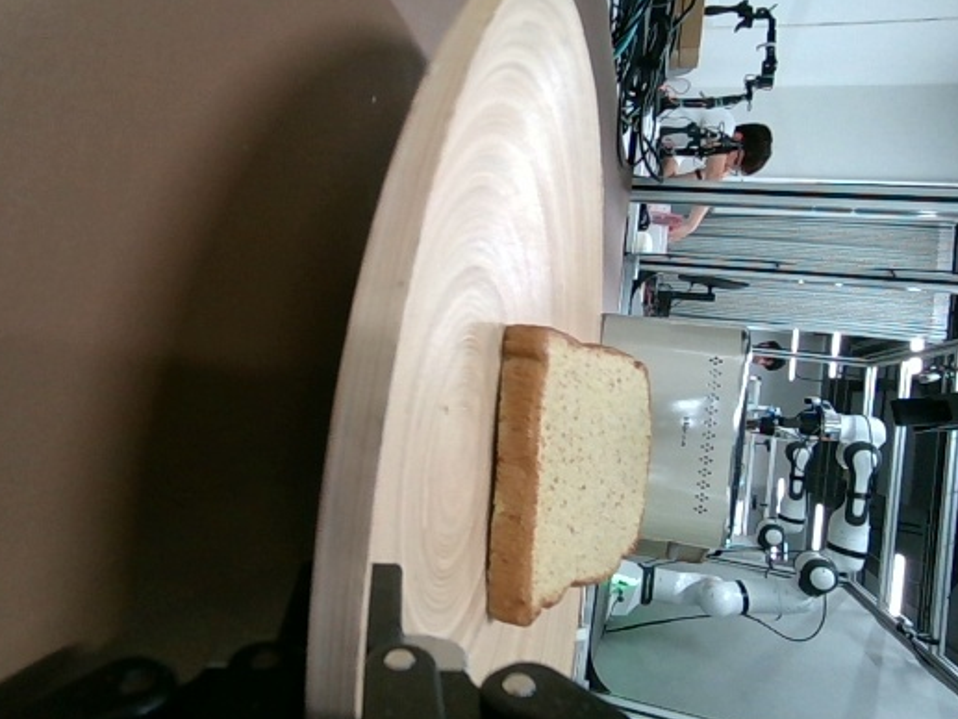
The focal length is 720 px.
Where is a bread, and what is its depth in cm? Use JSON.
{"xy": [571, 404], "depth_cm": 28.9}
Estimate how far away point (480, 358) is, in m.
0.250
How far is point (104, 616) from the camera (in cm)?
13.2
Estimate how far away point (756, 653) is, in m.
2.258
